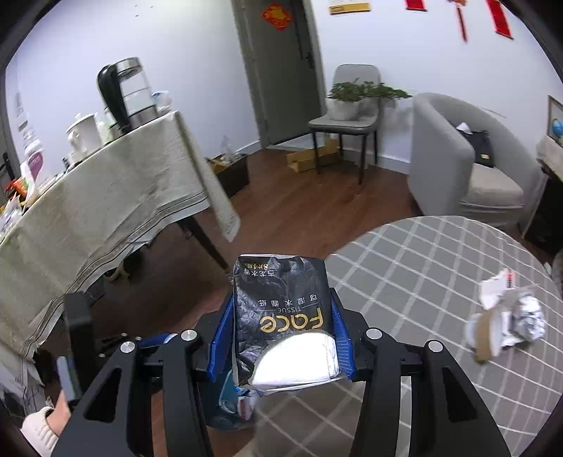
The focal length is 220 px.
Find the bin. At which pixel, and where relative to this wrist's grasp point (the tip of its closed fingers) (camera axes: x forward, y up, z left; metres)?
(228, 404), offset (0.396, -0.504, 0.170)

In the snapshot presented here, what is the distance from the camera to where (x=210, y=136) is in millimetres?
1798

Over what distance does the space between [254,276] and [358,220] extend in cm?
109.0

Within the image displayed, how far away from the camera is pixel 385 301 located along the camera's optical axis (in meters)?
0.21

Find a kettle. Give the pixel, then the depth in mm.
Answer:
[126, 91], 330 mm

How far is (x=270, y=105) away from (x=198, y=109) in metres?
0.85

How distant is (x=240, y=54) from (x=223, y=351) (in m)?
2.45

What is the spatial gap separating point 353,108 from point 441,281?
1.28m

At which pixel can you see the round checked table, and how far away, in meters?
(404, 267), 0.236 meters

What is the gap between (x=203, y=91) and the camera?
1.53 meters

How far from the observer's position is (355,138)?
153.5cm

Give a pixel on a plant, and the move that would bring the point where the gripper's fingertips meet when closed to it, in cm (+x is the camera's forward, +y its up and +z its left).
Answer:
(348, 105), offset (97.2, 83.8, -41.0)

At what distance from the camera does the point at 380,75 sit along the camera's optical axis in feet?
3.49

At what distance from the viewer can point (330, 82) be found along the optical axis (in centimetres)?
134.3

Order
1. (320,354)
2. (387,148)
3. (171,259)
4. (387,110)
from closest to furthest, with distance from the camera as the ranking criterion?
(320,354) → (171,259) → (387,110) → (387,148)

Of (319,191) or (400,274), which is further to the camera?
(319,191)

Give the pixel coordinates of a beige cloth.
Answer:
(105,197)

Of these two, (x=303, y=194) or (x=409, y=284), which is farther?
(x=303, y=194)

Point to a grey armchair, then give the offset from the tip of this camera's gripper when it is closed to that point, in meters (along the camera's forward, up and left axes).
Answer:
(457, 165), offset (0.430, 0.296, -0.641)

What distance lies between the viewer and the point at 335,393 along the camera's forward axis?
14.9 cm

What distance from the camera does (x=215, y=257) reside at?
2.712ft

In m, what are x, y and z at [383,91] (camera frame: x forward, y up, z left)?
(0.993, 0.895, -0.629)

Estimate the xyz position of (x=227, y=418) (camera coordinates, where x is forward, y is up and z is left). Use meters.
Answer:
(0.483, -0.569, 0.170)
